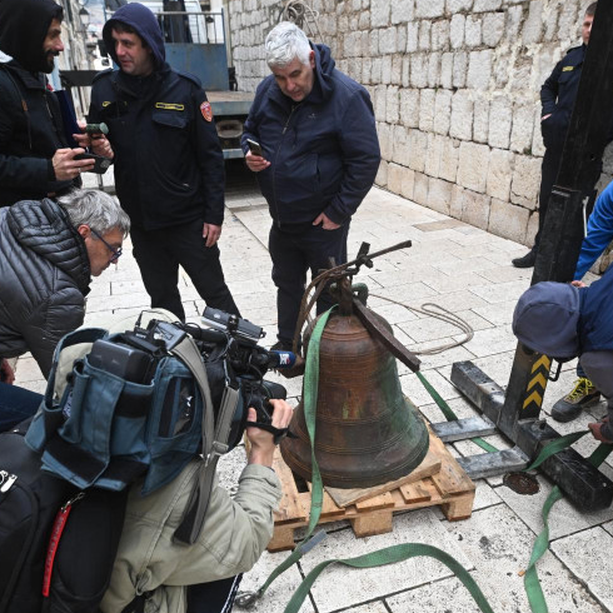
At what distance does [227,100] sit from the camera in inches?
334

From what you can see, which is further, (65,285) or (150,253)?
(150,253)

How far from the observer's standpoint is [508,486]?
2.70 meters

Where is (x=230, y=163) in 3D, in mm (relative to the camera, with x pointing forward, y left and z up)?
(10706, 1530, 2894)

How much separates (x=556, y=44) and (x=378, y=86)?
12.3 feet

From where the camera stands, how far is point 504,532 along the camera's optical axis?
2409 mm

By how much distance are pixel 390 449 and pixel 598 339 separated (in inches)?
39.5

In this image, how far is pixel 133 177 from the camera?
3287mm

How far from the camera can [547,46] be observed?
5.46 m

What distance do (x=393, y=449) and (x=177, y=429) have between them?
159 cm

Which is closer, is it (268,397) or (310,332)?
(268,397)

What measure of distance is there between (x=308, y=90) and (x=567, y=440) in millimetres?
2432

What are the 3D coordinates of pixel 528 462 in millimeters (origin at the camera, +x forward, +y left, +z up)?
(2755, -1183, -831)

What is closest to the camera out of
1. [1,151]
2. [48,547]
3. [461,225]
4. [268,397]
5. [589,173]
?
[48,547]

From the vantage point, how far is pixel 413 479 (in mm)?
2414

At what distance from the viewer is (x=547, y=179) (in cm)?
532

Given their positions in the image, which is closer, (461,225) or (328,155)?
(328,155)

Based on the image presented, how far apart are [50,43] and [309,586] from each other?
303cm

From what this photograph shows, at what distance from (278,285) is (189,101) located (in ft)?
4.40

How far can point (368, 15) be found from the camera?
337 inches

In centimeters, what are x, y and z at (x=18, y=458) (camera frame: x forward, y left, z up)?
(107, 59, -31)

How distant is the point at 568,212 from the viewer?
245 centimetres

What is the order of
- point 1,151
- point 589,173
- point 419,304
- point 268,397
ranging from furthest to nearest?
point 419,304 > point 1,151 > point 589,173 > point 268,397
